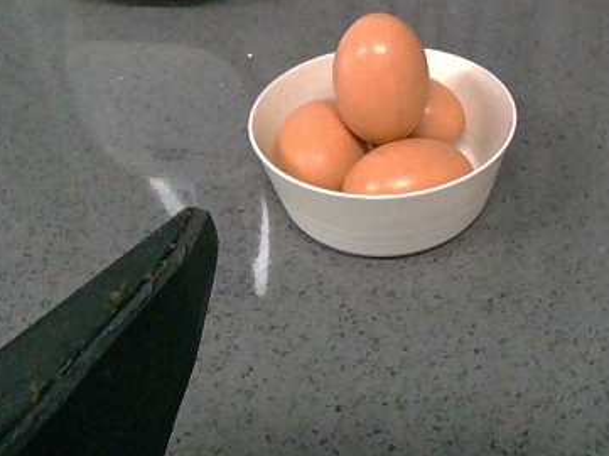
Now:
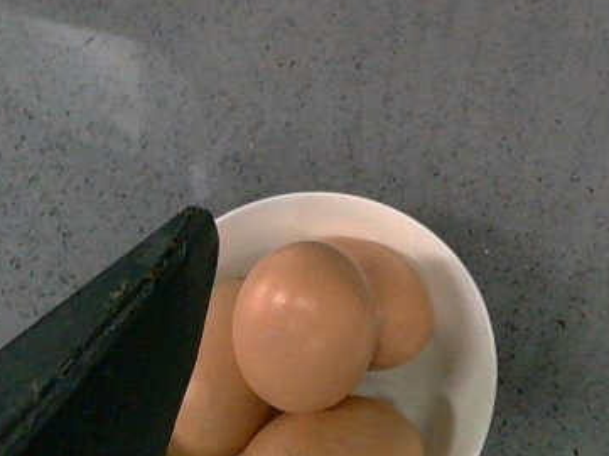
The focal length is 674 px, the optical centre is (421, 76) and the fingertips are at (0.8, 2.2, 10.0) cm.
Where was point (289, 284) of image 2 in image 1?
[370, 39]
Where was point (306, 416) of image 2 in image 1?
[388, 147]
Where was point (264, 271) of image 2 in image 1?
[349, 39]
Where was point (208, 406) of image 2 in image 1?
[319, 144]
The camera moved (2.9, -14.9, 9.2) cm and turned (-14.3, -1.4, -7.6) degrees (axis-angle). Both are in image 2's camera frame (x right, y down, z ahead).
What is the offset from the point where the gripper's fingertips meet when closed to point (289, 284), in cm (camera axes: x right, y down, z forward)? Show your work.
In image 1: (370, 39)
Lens distortion: small
Corrected for the turn = (370, 39) rotated by (14.3, 1.4, 7.6) degrees = (402, -141)
Shift in y = -141 - 284 = -425 px
Pixels from centre = -141 - 76 = -217 px
Depth = (focal length · move down - pixels from centre · move ahead) / shift = (674 · (-14.9) - (-217) · 9.2) / (-425) = (-10042.6 - (-1996.4)) / (-425) = -8046.2 / (-425) = 18.9 cm
Right of the camera = (x - centre x) · depth / focal length = (289 - 421) · 18.9 / 674 = -3.7 cm
Down from the camera = (y - centre y) · depth / focal length = (284 - 76) · 18.9 / 674 = 5.8 cm
Offset = (right, down, depth) - fingertips = (-3.7, 5.8, 18.9) - (0.8, 2.2, 10.0) = (-4.5, 3.6, 8.9) cm
Between the fingers? no
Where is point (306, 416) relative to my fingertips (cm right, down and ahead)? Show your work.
In image 1: (388, 147)
Lens distortion: small
Corrected for the turn = (388, 147) rotated by (14.3, 1.4, 7.6) degrees = (406, -26)
Shift in y = -26 - 416 = -442 px
Pixels from centre = -26 - 76 = -102 px
Depth = (focal length · move down - pixels from centre · move ahead) / shift = (674 · (-14.9) - (-102) · 9.2) / (-442) = (-10042.6 - (-938.4)) / (-442) = -9104.2 / (-442) = 20.6 cm
Right of the camera = (x - centre x) · depth / focal length = (306 - 421) · 20.6 / 674 = -3.5 cm
Down from the camera = (y - centre y) · depth / focal length = (416 - 76) · 20.6 / 674 = 10.4 cm
Offset = (right, down, depth) - fingertips = (-3.5, 10.4, 20.6) - (0.8, 2.2, 10.0) = (-4.3, 8.2, 10.6) cm
Between the fingers? no
